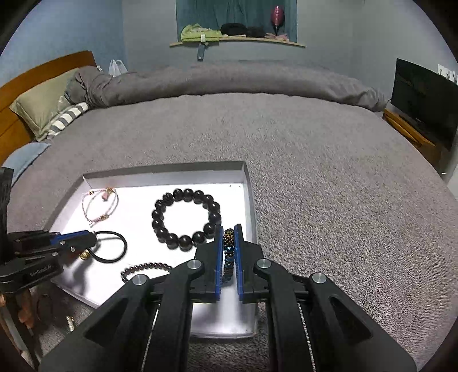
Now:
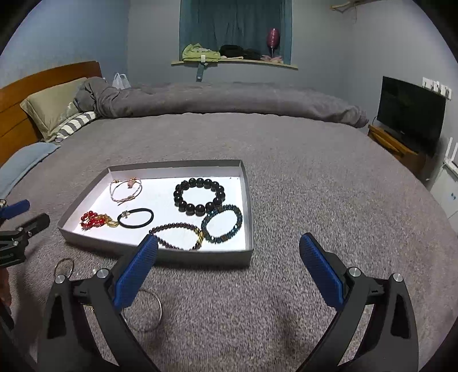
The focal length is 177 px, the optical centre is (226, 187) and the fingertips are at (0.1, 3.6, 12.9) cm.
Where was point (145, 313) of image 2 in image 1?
out of view
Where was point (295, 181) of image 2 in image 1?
[317, 188]
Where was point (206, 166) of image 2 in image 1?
[198, 170]
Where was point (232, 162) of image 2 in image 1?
[232, 164]
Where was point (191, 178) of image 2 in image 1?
[176, 188]
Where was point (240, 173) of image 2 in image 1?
[244, 179]
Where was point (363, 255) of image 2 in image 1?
[396, 303]
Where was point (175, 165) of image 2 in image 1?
[158, 170]
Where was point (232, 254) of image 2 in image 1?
[225, 338]
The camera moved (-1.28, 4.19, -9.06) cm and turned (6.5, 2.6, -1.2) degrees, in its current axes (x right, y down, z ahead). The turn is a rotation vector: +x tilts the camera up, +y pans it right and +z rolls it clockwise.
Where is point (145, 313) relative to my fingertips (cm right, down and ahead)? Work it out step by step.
Same point in image 1: out of view, so can't triangulate
Estimated depth: about 12.8 cm
Right of the camera: about -8.1 cm
Down from the camera: about 12.6 cm
From the fingertips = (right, down, depth) - fingertips = (-8.1, 12.6, 12.8) - (0.1, 3.6, 12.9) = (-8.2, 9.0, -0.1) cm
Would the fingertips close on that exact spot? no
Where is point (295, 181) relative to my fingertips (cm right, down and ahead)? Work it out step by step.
Same point in image 1: (317, 188)
Lens distortion: small
With the camera's turn undone = (317, 188) rotated by (-6.5, -2.6, 1.2) degrees = (307, 210)
Disparity in y = 210 - 181 = 29 px
Pixels from centre = 210 - 187 = 23 px
Depth = (focal length * move down - pixels from centre * move ahead) / disparity = (177 * 4.19 - 23 * (-9.06)) / 29 = (741.63 - (-208.38)) / 29 = 950.01 / 29 = 32.8 cm
Right of the camera: about 13.4 cm
Down from the camera: about -1.2 cm
From the fingertips = (right, down, depth) - fingertips = (13.4, -1.2, 32.8) - (0.1, 3.6, 12.9) = (13.3, -4.8, 19.9) cm
Would the fingertips close on that exact spot? no
